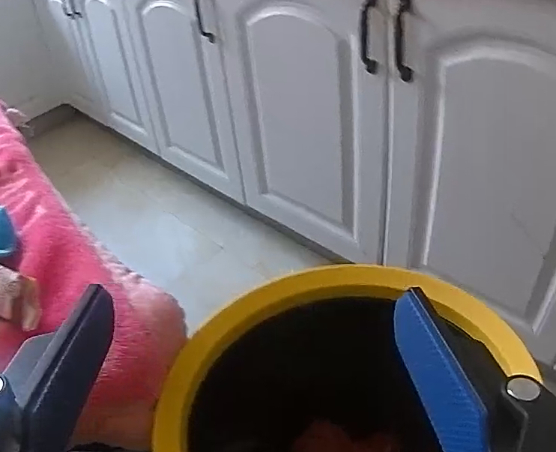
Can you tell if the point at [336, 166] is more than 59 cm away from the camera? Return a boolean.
True
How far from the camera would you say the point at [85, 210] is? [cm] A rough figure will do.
136 cm
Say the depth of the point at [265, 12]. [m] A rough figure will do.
0.74 m
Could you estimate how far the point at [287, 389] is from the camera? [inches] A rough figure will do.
17 in
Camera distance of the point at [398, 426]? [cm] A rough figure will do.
44 cm
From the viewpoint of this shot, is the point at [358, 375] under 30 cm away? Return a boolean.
False
